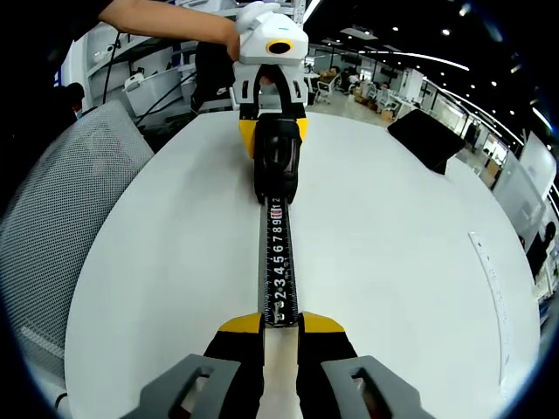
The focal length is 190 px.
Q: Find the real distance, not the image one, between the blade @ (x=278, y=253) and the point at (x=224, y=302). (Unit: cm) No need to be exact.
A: 6 centimetres
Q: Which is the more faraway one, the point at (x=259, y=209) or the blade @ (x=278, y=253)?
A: The point at (x=259, y=209)
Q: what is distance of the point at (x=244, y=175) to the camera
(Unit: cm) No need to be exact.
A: 26 centimetres
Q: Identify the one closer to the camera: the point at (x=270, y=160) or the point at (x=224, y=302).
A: The point at (x=224, y=302)
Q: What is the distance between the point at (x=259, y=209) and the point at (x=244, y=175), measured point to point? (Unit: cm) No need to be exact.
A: 7 centimetres
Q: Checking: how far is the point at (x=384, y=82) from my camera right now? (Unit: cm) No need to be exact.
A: 391 centimetres
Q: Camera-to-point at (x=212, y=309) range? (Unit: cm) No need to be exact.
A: 13 centimetres
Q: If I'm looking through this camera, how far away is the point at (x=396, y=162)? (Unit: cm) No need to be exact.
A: 35 centimetres
